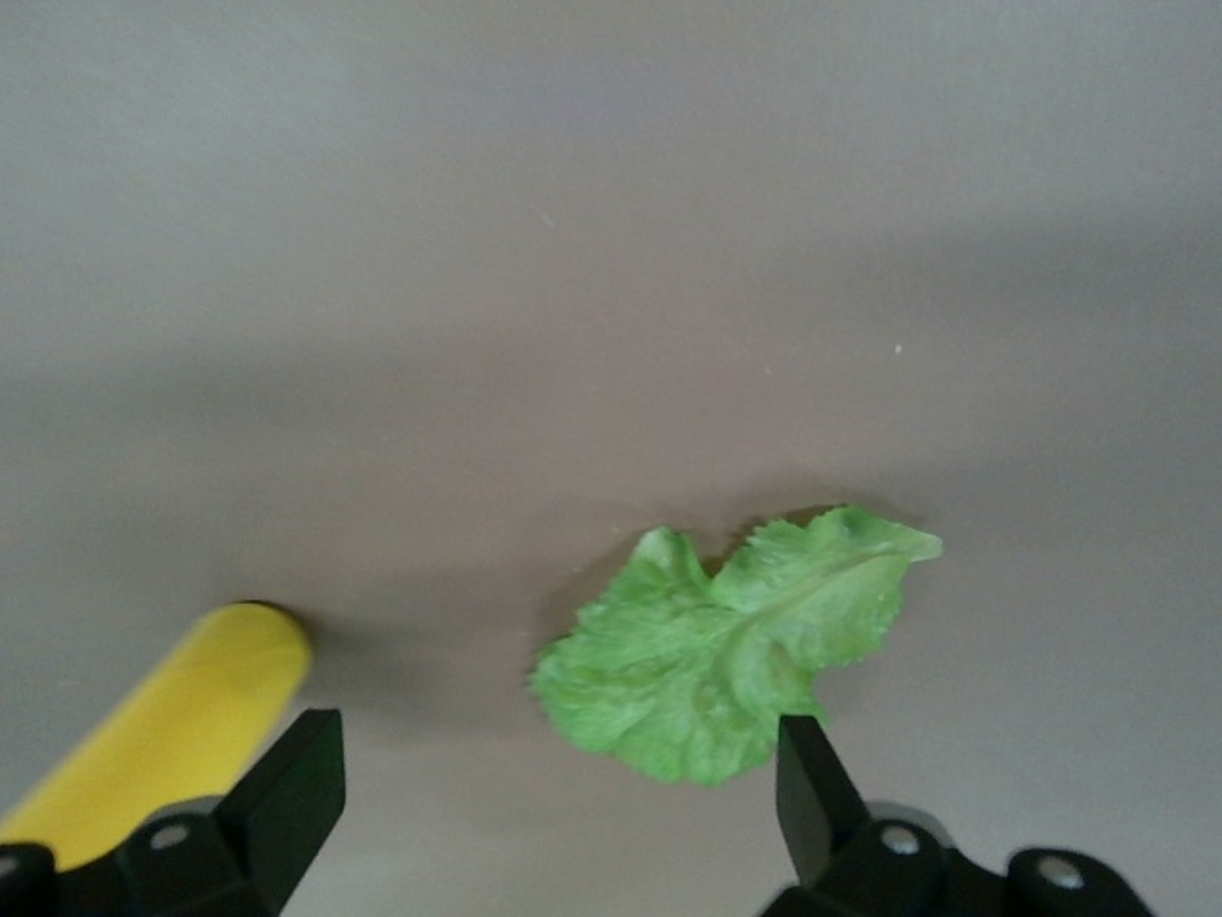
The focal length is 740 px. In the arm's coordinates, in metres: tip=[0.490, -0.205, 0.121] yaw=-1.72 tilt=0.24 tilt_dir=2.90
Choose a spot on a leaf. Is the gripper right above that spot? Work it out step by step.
Leaf: at (676, 669)
Spot straight below the gripper: (591, 501)
Gap right in the image ≈ 0.034 m
Gap up in the image ≈ -0.070 m
Image right, in the arm's axes = (cos(yaw), sin(yaw)) = (cos(-1.72), sin(-1.72)) = (-0.149, -0.989)
Image up, in the arm's axes = (-sin(yaw), cos(yaw)) = (0.989, -0.149)
Move = gap right × image right + gap up × image up = 0.034 × (-0.149, -0.989) + (-0.070) × (0.989, -0.149) = (-0.074, -0.023) m
New position = tip + move = (0.490, -0.205) + (-0.074, -0.023) = (0.416, -0.228) m
Length of the move = √((-0.074)² + (-0.023)²) = 0.077 m
Lined up (within 0.02 m)? 0.077 ≥ 0.02, so no
